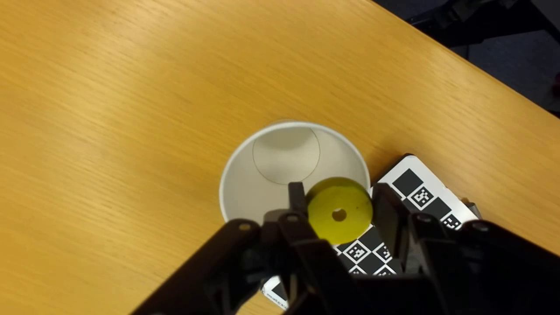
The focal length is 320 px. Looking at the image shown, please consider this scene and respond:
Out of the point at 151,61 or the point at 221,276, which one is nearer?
the point at 221,276

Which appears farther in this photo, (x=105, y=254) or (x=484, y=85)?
(x=105, y=254)

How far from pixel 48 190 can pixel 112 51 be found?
0.474ft

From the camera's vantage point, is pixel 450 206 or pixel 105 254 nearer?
pixel 450 206

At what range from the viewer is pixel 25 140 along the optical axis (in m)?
0.28

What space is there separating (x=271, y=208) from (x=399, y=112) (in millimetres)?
143

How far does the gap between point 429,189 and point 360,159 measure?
0.14m

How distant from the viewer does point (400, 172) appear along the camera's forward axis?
0.28 metres

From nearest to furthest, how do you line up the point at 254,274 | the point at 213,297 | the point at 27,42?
the point at 213,297
the point at 254,274
the point at 27,42

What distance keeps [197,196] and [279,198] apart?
0.08 metres

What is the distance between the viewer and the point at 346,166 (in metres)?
0.22

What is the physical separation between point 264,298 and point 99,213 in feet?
0.60

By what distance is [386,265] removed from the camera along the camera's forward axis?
312 mm

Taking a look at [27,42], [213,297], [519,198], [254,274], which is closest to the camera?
[213,297]

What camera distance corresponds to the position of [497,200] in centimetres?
31.3

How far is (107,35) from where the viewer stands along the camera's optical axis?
263 mm

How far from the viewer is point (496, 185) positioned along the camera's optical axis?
0.31 meters

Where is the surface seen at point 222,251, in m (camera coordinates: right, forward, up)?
(-0.019, 0.104, -0.030)

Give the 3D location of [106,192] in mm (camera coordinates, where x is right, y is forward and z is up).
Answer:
(-164, 300, -31)

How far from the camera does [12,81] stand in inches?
10.67

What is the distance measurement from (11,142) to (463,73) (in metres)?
0.40

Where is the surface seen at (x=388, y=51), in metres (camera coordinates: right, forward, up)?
(0.091, 0.273, 0.092)

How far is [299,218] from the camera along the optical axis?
126mm
